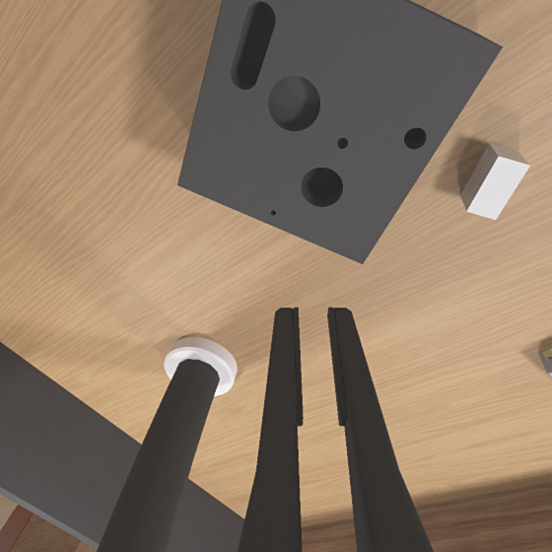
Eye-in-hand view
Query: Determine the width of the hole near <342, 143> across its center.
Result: About 0.3 in.
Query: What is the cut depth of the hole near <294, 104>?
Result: About 0.4 in.
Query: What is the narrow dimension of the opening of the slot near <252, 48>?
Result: About 0.7 in.
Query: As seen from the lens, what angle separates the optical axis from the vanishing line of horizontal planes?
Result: About 53°.
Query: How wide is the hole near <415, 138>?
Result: About 0.5 in.
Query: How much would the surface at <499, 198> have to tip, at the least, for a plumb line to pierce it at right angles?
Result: About 0°.
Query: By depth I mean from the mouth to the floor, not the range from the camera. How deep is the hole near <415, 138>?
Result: About 0.7 in.
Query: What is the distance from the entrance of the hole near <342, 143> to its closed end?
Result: About 0.2 in.
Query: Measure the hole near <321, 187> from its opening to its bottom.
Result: About 1.0 in.
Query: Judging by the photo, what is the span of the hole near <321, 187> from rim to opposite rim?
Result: About 1.2 in.
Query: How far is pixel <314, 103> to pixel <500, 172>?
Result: About 5.8 in.
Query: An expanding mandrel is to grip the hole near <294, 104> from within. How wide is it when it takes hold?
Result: About 1.3 in.
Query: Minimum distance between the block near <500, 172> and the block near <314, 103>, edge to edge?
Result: About 2.1 in.
